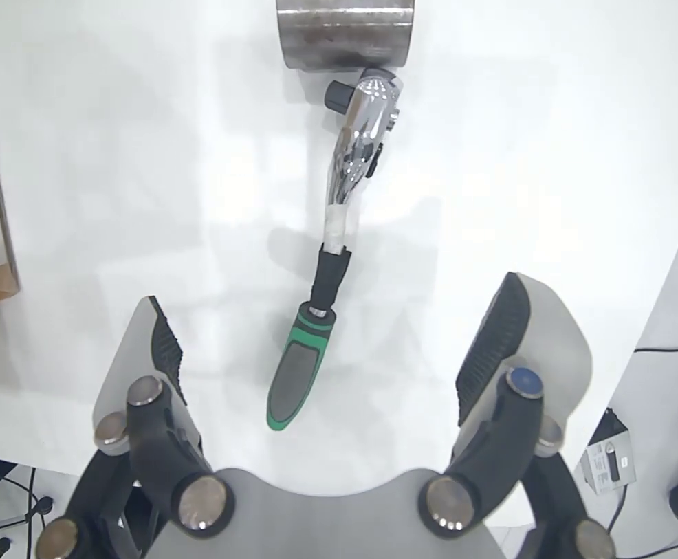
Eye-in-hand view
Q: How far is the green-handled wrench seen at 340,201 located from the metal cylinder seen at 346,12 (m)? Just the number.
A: 0.076
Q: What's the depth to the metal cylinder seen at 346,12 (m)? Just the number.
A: 0.115
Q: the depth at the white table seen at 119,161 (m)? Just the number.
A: 0.176
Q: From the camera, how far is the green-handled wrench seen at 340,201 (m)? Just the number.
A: 0.157
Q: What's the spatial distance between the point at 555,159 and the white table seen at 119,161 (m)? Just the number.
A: 0.233
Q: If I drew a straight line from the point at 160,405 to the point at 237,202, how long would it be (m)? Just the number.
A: 0.128
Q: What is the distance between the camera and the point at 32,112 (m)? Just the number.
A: 0.167
